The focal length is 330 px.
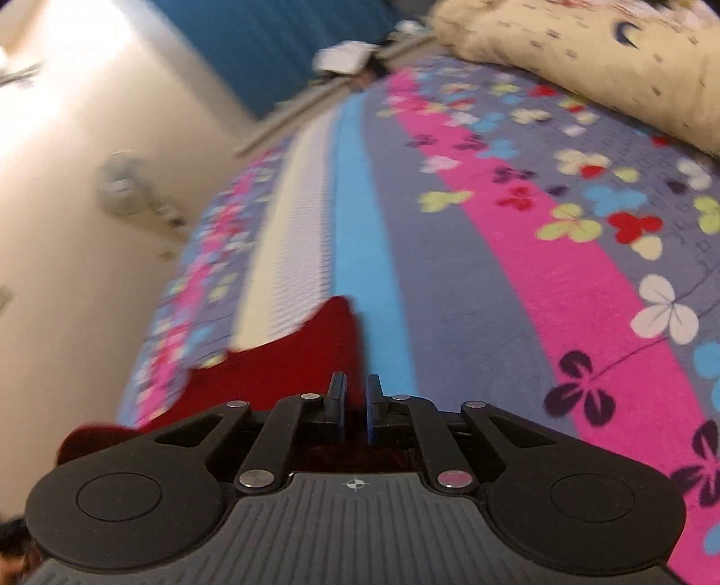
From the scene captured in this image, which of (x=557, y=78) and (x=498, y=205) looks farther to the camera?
(x=557, y=78)

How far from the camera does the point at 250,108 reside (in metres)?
2.223

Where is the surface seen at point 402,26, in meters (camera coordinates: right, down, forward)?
(0.286, -1.722, 1.576)

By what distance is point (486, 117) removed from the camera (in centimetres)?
57.8

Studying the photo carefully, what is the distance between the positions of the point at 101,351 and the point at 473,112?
183.0 centimetres

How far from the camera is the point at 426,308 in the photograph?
354 millimetres

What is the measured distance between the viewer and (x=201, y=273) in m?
0.869

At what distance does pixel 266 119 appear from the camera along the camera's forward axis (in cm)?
222.1

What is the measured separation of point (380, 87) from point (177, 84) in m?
1.283

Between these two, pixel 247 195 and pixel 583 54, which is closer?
pixel 583 54

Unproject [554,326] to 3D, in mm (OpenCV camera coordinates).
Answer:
(172, 21, 258)

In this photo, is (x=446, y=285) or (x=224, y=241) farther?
(x=224, y=241)

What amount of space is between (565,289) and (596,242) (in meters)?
0.071

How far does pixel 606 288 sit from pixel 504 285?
0.105m

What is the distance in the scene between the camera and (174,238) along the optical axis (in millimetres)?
2105

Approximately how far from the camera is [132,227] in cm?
181.8

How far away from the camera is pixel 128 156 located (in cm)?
148.7

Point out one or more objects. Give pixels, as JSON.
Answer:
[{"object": "cream wall", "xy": [67, 224]}]
